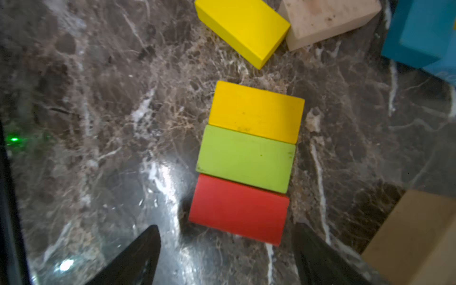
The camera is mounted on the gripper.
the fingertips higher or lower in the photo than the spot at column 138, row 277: higher
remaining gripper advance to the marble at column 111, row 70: 7 cm
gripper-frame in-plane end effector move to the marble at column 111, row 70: 9 cm left / 8 cm up
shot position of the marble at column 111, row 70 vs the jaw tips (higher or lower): higher
